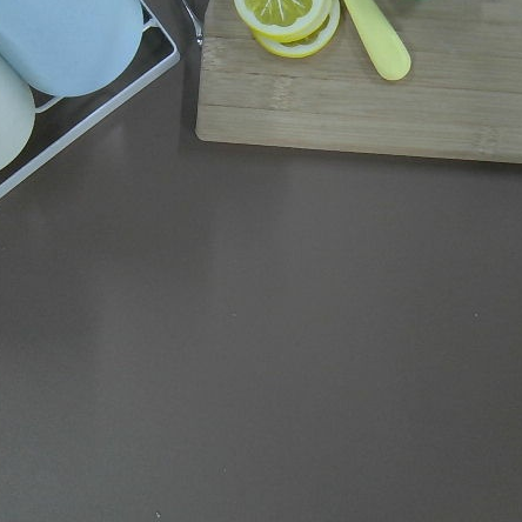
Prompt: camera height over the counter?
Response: The camera is at 36.3 cm.

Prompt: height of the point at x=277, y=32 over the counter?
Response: It's 3.1 cm up.

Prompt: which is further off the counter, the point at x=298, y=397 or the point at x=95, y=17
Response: It's the point at x=95, y=17.

